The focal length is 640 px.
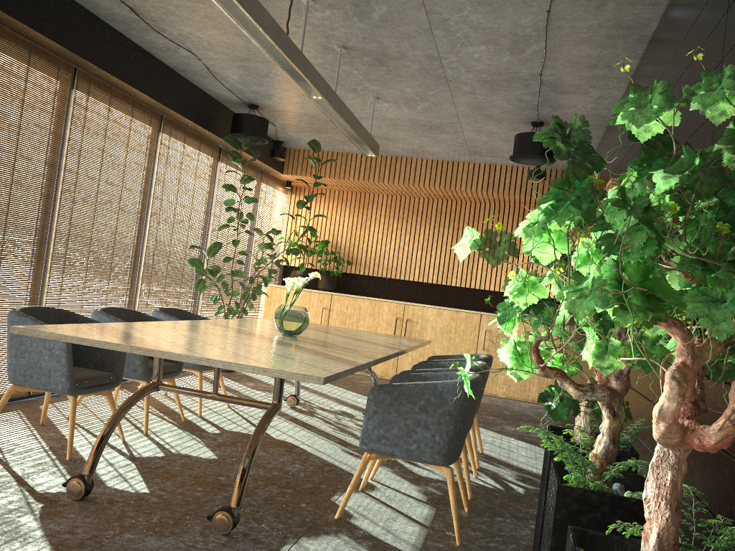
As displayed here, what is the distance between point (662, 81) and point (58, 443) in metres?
4.63

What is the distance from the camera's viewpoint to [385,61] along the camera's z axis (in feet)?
19.3

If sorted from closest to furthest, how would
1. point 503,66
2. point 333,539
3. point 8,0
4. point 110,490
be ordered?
1. point 333,539
2. point 110,490
3. point 8,0
4. point 503,66

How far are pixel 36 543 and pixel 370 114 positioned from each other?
593cm

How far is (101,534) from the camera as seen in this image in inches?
125

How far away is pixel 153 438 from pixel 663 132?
15.0 ft

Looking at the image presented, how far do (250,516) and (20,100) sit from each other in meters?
3.93

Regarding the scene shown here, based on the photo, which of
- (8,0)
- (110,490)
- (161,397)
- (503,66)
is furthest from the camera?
(161,397)

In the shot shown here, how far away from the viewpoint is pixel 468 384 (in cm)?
192

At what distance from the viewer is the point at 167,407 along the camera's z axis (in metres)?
6.16

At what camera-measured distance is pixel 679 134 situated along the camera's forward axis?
132 inches

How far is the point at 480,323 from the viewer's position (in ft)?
32.8

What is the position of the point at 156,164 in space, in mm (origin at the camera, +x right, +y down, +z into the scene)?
(-2410, -1268, 7280)

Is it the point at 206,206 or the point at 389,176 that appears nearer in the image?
the point at 206,206

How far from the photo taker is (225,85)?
729cm

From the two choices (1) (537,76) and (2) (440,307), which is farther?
(2) (440,307)

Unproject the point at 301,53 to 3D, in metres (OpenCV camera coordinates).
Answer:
(-0.48, -1.60, 4.58)

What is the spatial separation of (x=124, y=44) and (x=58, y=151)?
48.6 inches

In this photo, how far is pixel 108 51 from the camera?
5.89m

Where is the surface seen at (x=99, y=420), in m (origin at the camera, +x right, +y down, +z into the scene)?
(-2.25, 1.22, 5.34)

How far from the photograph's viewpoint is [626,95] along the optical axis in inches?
225

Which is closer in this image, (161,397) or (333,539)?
(333,539)

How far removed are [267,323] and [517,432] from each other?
3.14m
